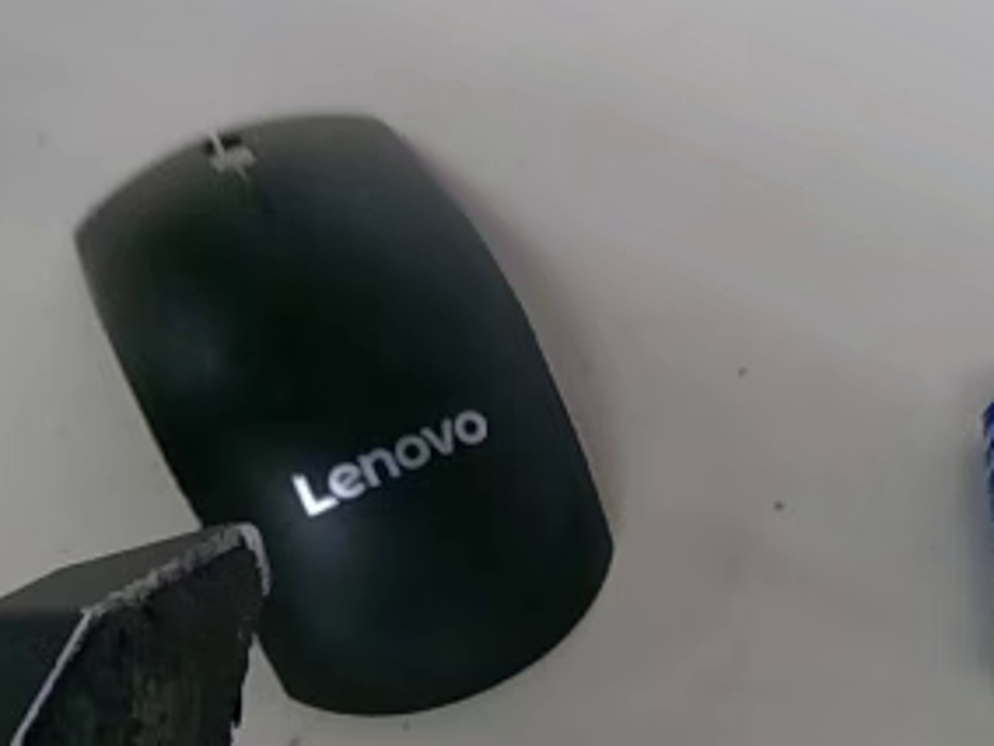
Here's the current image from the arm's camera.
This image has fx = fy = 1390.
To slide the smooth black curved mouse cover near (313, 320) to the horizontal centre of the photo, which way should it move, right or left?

right

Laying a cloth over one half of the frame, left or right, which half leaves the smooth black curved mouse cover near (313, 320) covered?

left

